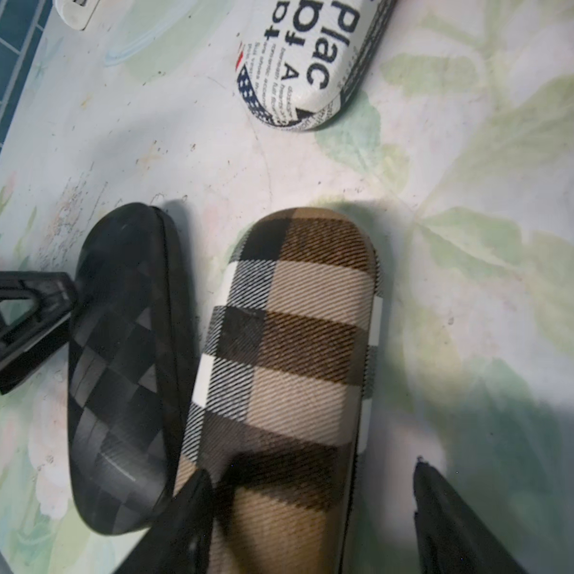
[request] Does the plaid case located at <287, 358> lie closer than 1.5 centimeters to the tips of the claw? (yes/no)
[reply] no
